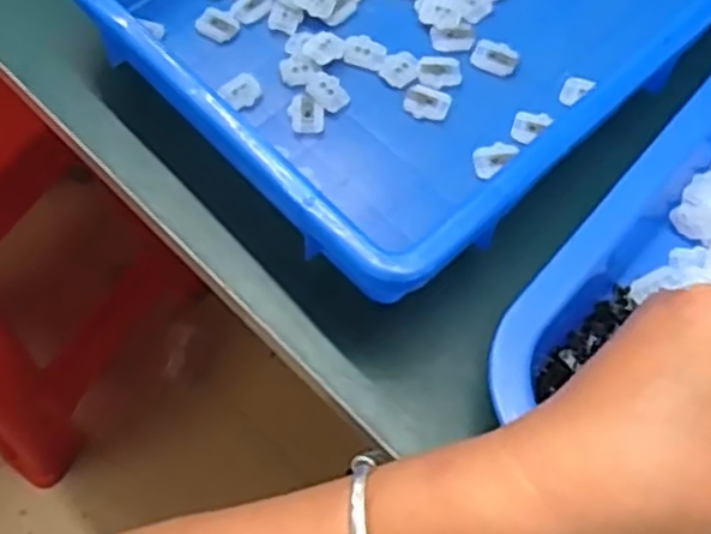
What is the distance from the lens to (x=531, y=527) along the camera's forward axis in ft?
0.84

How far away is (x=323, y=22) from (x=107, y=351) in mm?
673

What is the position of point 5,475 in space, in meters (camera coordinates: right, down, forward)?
(-0.453, 0.266, 1.078)

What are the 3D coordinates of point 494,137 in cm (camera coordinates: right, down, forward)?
(6.6, -6.3, 40.5)

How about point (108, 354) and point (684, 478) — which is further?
point (108, 354)

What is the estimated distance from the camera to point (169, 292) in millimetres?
1032

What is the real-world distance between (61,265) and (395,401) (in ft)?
2.86

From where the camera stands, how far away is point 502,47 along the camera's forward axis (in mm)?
426

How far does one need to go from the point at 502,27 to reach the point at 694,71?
0.09 meters

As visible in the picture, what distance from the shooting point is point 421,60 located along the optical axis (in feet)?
1.38

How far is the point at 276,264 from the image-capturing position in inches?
14.98

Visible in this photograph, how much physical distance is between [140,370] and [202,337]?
0.09 meters

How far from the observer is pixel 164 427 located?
3.644ft

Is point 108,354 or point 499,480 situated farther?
point 108,354

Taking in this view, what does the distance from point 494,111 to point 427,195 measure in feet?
0.19

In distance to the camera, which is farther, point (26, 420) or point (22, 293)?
point (22, 293)

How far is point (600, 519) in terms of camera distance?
0.25m

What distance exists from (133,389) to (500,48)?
78.2cm

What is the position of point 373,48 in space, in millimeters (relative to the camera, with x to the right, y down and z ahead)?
(9, -113, 422)

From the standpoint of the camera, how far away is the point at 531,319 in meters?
0.34

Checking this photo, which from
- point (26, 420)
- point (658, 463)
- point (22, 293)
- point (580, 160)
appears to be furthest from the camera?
point (22, 293)

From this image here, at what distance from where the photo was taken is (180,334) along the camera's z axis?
3.509ft

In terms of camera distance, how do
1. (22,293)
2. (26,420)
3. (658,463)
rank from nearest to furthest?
(658,463), (26,420), (22,293)
